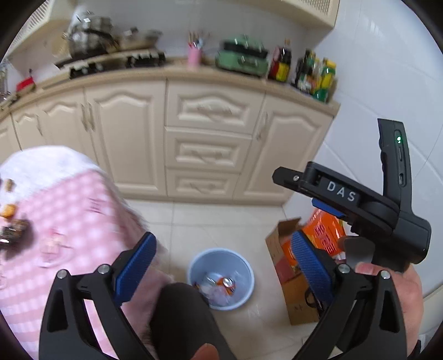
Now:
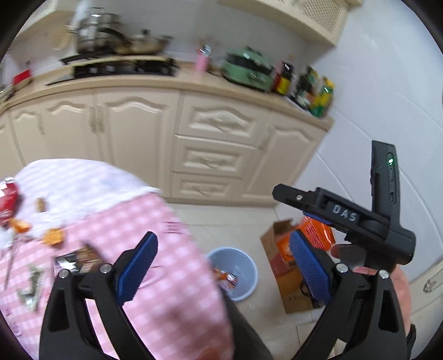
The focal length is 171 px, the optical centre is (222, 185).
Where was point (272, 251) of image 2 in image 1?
[276, 254]
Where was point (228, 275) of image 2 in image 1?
[225, 281]
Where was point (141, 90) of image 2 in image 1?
[126, 84]
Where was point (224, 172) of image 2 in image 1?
[221, 167]
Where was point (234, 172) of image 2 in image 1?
[232, 167]
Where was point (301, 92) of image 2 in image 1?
[302, 77]
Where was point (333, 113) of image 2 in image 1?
[338, 95]
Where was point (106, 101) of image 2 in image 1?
[95, 98]
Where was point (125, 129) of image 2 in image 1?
[115, 124]
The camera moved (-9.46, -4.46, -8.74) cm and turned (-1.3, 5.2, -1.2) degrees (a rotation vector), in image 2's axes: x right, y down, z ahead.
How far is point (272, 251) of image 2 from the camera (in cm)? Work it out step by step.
In image 1: (276, 254)
Lens distortion: too large to triangulate
Depth ≈ 96.1 cm
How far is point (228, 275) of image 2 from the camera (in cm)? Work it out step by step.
In image 1: (225, 281)
Lens distortion: too large to triangulate
Depth ≈ 81.5 cm
